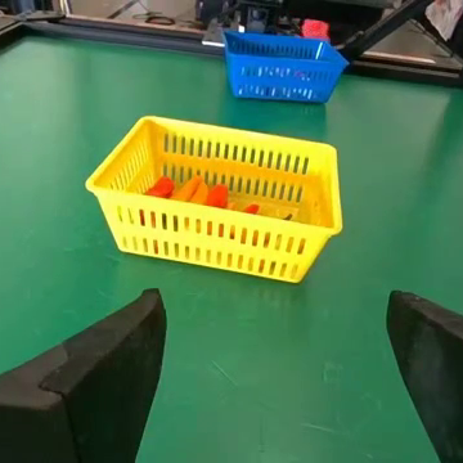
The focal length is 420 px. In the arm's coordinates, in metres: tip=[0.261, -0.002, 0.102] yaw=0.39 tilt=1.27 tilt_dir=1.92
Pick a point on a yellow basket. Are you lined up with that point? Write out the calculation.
Yellow basket: pixel (214, 238)
Where the gripper would land if lowered straight down: below the image
Gap right in the image ~ -0.017 m
Gap up in the image ~ 0.132 m
Image right, in the arm's axes = (cos(yaw), sin(yaw)) = (cos(0.39), sin(0.39)) = (0.925, 0.380)
Image up, in the arm's axes = (-sin(yaw), cos(yaw)) = (-0.380, 0.925)
Move = gap right * image right + gap up * image up = -0.017 * (0.925, 0.380) + 0.132 * (-0.380, 0.925) = (-0.066, 0.116) m
New position = tip + move = (0.261, -0.002) + (-0.066, 0.116) = (0.195, 0.114) m
Distance to move = sqrt((-0.066)**2 + 0.116**2) = 0.133 m
Lined up (within 0.02 m)? 0.133 >= 0.02, so no
